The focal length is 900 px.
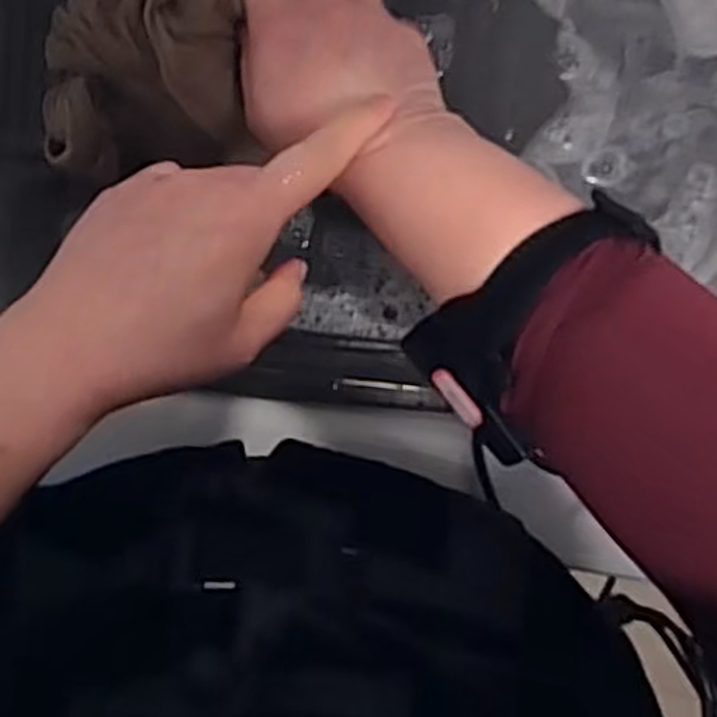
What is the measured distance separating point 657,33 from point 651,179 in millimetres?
79

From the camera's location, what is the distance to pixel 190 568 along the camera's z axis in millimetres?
322

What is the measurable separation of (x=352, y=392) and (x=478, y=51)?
8.22 inches

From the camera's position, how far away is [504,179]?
0.34 metres

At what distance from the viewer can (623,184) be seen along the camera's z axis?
51.8 cm

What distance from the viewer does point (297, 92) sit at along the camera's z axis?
0.37 metres

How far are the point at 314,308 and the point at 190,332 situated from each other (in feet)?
0.69

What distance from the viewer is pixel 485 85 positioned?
516 millimetres

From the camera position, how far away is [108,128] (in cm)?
40.7

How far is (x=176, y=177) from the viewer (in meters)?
0.32

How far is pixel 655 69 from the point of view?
508 mm

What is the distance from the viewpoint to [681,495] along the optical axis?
0.30m

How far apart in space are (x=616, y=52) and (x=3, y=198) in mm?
342

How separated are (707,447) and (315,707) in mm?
152

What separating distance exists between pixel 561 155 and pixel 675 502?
26.2 cm

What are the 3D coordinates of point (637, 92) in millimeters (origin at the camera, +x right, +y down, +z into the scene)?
(148, -147, 509)

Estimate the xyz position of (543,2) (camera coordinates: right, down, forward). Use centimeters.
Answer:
(9.9, -19.8, 50.2)

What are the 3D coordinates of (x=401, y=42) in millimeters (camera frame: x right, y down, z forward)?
(17, -137, 386)
